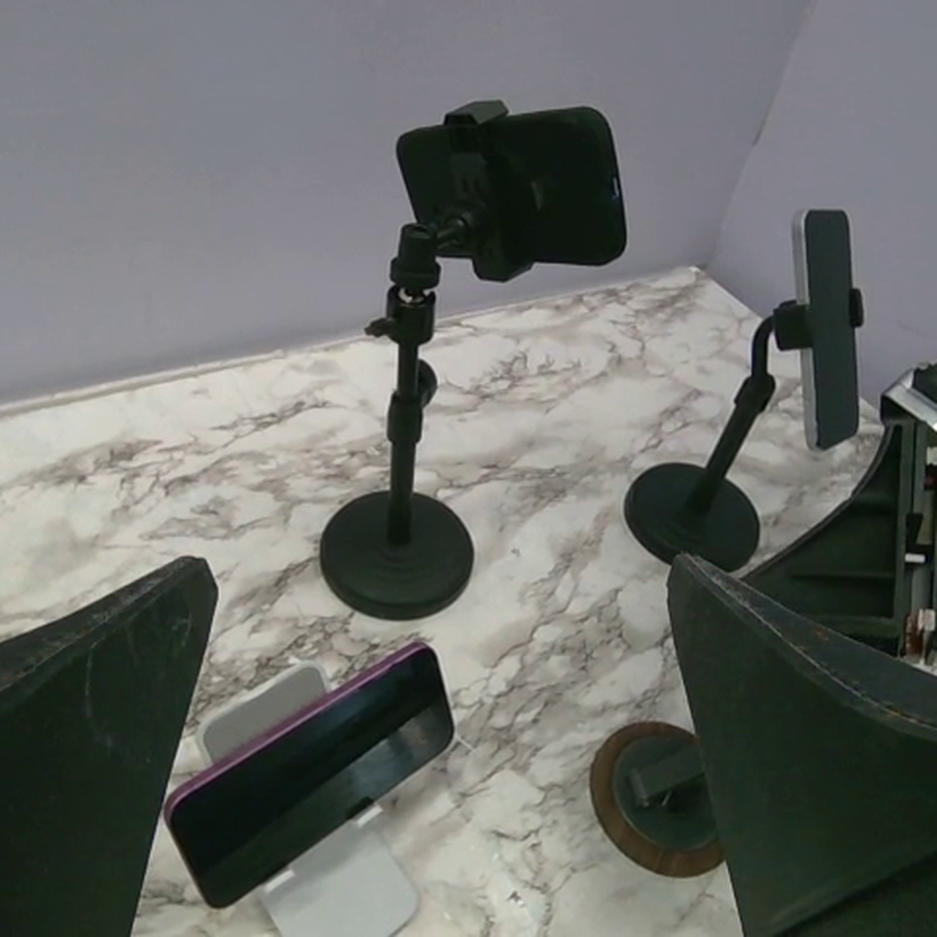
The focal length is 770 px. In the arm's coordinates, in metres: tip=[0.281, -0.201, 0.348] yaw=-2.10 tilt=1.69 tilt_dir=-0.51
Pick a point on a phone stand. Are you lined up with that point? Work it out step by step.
Phone stand: at (344, 887)
Where the gripper would land, going straight down: below the picture
Gap right in the picture ≈ -0.016 m
Gap up in the picture ≈ 0.051 m
Picture right, in the arm's axes = (cos(yaw), sin(yaw)) = (cos(-2.10), sin(-2.10)) = (-0.505, -0.863)
Picture up, in the arm's axes = (-sin(yaw), cos(yaw)) = (0.863, -0.505)
Move = gap right × picture right + gap up × picture up = -0.016 × (-0.505, -0.863) + 0.051 × (0.863, -0.505) = (0.052, -0.012) m
Goal = tip + move = (0.281, -0.201) + (0.052, -0.012) = (0.333, -0.213) m
Distance to move = √(0.052² + (-0.012)²) = 0.053 m
Lined up (within 0.02 m)? 0.053 ≥ 0.02, so no
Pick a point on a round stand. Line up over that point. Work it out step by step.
Round stand: at (387, 580)
Where the gripper would land, going straight down: below the picture
Gap right in the picture ≈ -0.009 m
Gap up in the picture ≈ 0.246 m
Picture right, in the arm's axes = (cos(yaw), sin(yaw)) = (cos(-2.10), sin(-2.10)) = (-0.505, -0.863)
Picture up, in the arm's axes = (-sin(yaw), cos(yaw)) = (0.863, -0.505)
Move = gap right × picture right + gap up × picture up = -0.009 × (-0.505, -0.863) + 0.246 × (0.863, -0.505) = (0.217, -0.116) m
Goal = tip + move = (0.281, -0.201) + (0.217, -0.116) = (0.498, -0.317) m
Distance to move = √(0.217² + (-0.116)²) = 0.246 m
Lined up before the move (within 0.02 m)? 0.246 ≥ 0.02, so no
